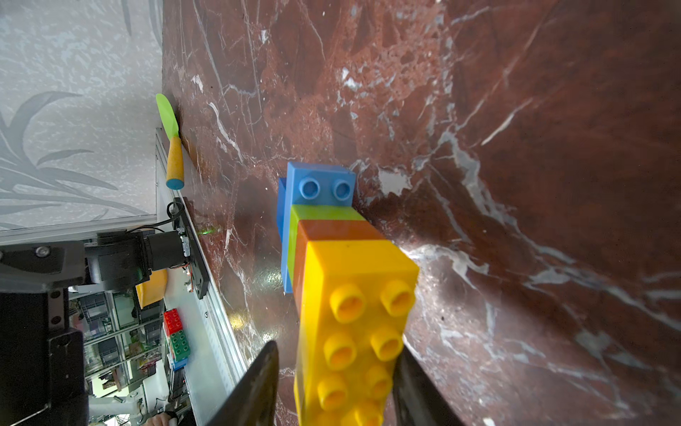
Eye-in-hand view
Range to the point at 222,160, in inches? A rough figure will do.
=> 12
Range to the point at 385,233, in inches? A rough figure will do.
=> 6
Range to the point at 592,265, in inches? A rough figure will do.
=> 3
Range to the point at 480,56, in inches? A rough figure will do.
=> 4
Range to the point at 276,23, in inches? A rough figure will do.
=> 8
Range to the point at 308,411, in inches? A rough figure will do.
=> 3
